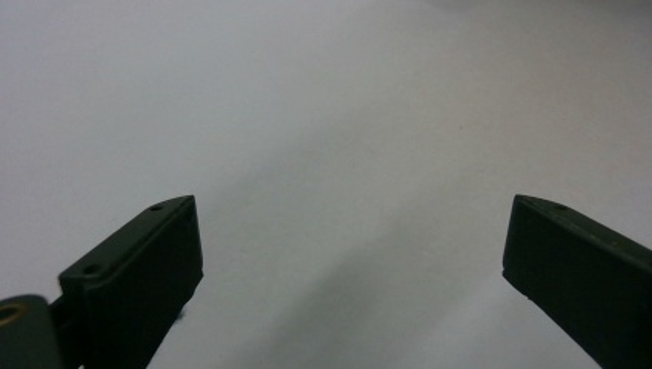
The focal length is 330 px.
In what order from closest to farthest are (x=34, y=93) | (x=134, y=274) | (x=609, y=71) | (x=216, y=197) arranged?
(x=134, y=274) → (x=216, y=197) → (x=609, y=71) → (x=34, y=93)

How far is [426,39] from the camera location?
0.227 meters

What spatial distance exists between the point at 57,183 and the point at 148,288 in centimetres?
16.4

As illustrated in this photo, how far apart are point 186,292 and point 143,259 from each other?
0.072 ft

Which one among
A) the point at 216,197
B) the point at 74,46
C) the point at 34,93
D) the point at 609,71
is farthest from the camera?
the point at 74,46

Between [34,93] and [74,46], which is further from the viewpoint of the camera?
[74,46]

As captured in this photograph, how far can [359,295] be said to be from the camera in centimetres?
14.7

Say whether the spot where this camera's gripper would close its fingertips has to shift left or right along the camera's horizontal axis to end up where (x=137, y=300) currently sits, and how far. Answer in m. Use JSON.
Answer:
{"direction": "left", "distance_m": 0.047}

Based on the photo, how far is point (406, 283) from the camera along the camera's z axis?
0.487 ft

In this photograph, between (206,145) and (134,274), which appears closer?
(134,274)

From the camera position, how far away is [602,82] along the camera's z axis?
0.199m

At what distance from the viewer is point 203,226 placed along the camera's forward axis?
0.552ft

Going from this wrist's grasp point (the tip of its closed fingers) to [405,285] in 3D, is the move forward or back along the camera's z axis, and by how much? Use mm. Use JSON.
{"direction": "forward", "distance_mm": 35}

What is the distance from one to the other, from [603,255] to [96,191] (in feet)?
0.708

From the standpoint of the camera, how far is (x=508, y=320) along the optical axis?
0.454 feet

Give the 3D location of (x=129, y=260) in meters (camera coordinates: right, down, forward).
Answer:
(-0.038, 0.015, 0.064)

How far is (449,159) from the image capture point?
0.587ft

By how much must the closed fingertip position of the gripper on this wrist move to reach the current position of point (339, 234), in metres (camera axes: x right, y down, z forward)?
(-0.003, 0.017, 0.048)

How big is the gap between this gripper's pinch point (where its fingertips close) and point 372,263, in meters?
0.051

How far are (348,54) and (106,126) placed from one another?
0.160 m

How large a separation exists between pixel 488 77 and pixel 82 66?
27.6 cm

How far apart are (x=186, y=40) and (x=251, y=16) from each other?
51mm

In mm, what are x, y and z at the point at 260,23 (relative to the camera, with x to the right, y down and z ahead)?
(-49, -119, 247)

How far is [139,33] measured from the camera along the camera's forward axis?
25.1cm

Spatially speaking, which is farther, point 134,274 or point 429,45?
point 429,45

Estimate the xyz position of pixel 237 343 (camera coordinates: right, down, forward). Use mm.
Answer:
(-37, 67, 140)

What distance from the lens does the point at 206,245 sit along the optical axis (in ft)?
0.536
